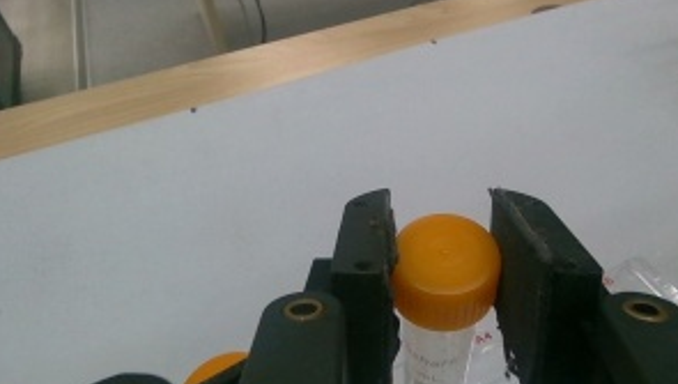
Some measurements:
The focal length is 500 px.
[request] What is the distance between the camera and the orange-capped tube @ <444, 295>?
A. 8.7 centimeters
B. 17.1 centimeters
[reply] A.
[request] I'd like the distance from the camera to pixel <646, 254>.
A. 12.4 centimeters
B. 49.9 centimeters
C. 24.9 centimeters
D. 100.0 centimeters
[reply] C.
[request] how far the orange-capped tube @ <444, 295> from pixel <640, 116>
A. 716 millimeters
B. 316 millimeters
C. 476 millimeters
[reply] B.
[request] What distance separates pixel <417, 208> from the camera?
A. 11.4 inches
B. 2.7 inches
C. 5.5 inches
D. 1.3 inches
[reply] A.
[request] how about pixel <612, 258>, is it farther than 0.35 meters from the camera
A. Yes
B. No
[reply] B.
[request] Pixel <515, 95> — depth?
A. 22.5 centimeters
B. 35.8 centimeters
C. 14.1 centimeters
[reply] B.
